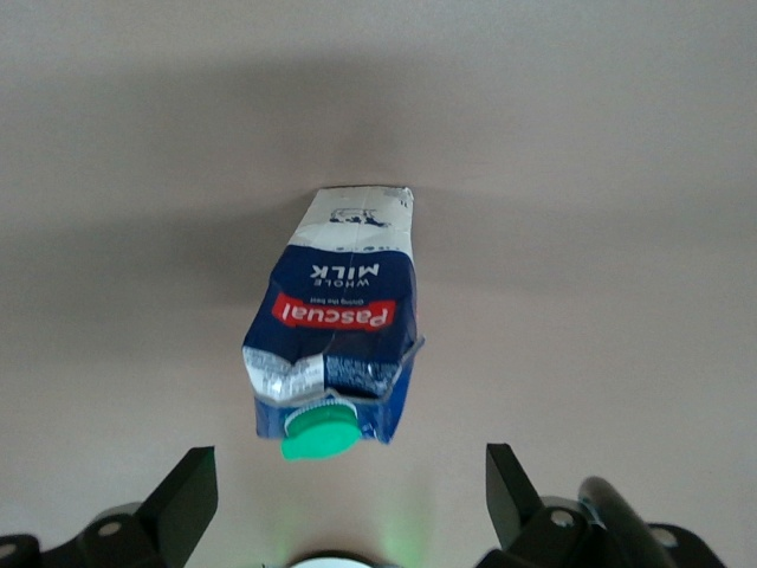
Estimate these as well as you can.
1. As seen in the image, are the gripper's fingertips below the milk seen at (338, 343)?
yes
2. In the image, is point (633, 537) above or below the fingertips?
below
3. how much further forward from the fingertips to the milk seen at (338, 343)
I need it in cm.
2.9 cm
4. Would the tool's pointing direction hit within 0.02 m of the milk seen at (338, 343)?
no
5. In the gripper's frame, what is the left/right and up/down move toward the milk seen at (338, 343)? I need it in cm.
0.6 cm to the left / 3.3 cm up
